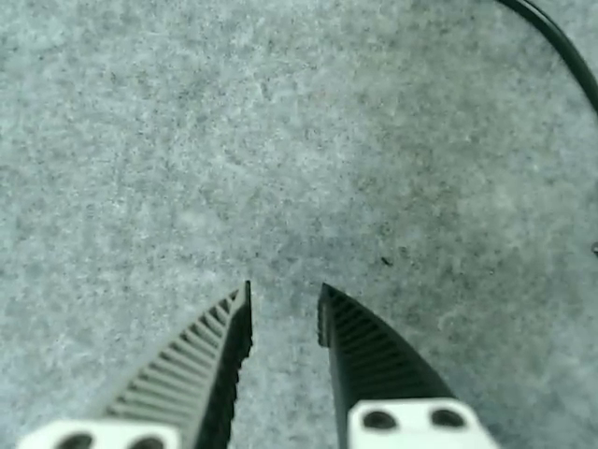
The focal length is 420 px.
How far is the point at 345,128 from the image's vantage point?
0.154m

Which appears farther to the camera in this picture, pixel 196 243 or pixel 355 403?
pixel 196 243

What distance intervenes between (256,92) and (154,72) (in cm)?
3.7

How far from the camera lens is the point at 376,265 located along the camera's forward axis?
6.03 inches

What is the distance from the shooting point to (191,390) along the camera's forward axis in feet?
0.275

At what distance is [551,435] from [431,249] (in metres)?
0.081

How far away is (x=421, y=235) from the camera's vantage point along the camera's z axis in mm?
154

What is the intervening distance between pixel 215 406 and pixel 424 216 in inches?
4.00

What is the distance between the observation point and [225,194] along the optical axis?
153mm

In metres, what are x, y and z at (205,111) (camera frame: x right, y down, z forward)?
(-0.034, -0.041, 0.153)

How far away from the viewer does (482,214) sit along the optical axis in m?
0.155

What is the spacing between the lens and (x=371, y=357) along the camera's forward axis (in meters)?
0.092

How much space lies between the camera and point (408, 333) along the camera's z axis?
0.501ft

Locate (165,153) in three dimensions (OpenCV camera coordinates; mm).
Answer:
(-48, -25, 152)

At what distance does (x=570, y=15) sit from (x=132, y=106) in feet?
0.543

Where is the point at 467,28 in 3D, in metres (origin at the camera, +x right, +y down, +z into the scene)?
(0.062, -0.072, 0.156)

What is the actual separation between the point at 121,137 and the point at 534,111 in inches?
5.92

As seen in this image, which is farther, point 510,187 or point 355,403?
point 510,187

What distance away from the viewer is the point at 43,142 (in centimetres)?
15.1

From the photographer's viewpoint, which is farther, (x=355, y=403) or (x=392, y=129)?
(x=392, y=129)

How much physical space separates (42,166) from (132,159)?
0.032 meters
